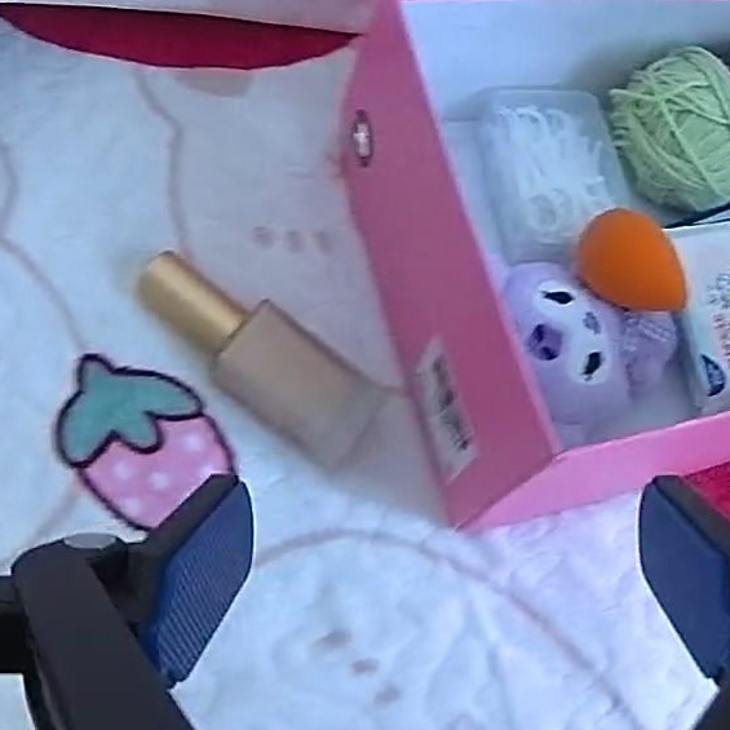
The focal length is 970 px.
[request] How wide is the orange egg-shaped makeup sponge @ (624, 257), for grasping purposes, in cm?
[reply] The real-world width of the orange egg-shaped makeup sponge @ (624, 257) is close to 5.1 cm.
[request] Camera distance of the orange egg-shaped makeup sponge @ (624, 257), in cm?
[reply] The distance between the lens and the orange egg-shaped makeup sponge @ (624, 257) is 39.8 cm.
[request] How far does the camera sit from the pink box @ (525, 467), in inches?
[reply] Measured from the camera, the pink box @ (525, 467) is 12.2 in away.
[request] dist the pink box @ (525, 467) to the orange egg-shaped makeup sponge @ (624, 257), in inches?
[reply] The pink box @ (525, 467) and the orange egg-shaped makeup sponge @ (624, 257) are 4.8 in apart.
